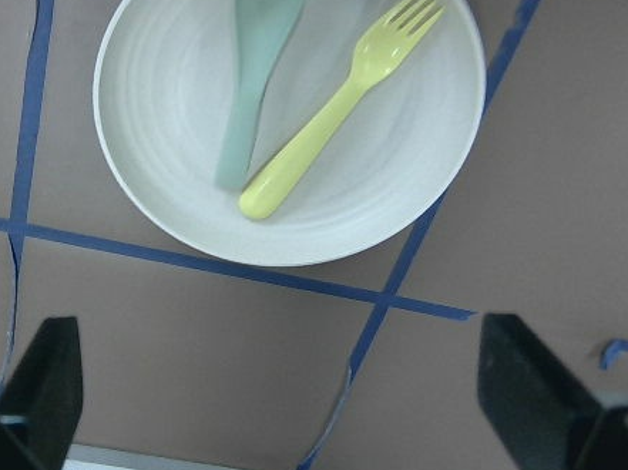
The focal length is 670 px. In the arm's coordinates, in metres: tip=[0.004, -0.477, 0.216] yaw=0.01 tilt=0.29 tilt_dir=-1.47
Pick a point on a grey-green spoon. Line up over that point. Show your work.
Grey-green spoon: at (254, 44)
Where the gripper would land: (248, 49)
Error right in the picture ≈ 0.003 m
Error up in the picture ≈ 0.002 m
Picture right, in the arm's axes = (cos(yaw), sin(yaw)) = (cos(0.01), sin(0.01)) = (1.000, 0.010)
Picture up, in the arm's axes = (-sin(yaw), cos(yaw)) = (-0.010, 1.000)
Move = error right × picture right + error up × picture up = 0.003 × (1.000, 0.010) + 0.002 × (-0.010, 1.000) = (0.003, 0.002) m
New position = tip + move = (0.004, -0.477) + (0.003, 0.002) = (0.007, -0.475) m
Length of the move = √(0.003² + 0.002²) = 0.004 m
Lined up already (within 0.02 m)? 0.004 < 0.02, so yes
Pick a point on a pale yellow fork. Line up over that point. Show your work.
Pale yellow fork: at (341, 101)
Where the gripper would land: (248, 49)
Error right in the picture ≈ 0.049 m
Error up in the picture ≈ -0.028 m
Picture right, in the arm's axes = (cos(yaw), sin(yaw)) = (cos(0.01), sin(0.01)) = (1.000, 0.010)
Picture up, in the arm's axes = (-sin(yaw), cos(yaw)) = (-0.010, 1.000)
Move = error right × picture right + error up × picture up = 0.049 × (1.000, 0.010) + (-0.028) × (-0.010, 1.000) = (0.049, -0.028) m
New position = tip + move = (0.004, -0.477) + (0.049, -0.028) = (0.053, -0.505) m
Length of the move = √(0.049² + (-0.028)²) = 0.056 m
Lined up already (within 0.02 m)? 0.056 ≥ 0.02, so no
